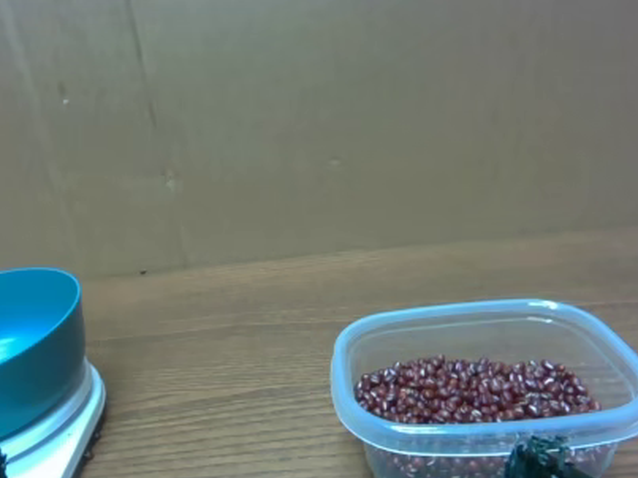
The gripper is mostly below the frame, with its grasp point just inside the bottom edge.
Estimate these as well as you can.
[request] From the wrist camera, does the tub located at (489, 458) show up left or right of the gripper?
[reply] right
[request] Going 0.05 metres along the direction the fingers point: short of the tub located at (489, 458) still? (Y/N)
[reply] Y
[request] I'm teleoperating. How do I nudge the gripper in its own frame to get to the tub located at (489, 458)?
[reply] 0.109 metres to the right, 0.104 metres down, 0.112 metres forward
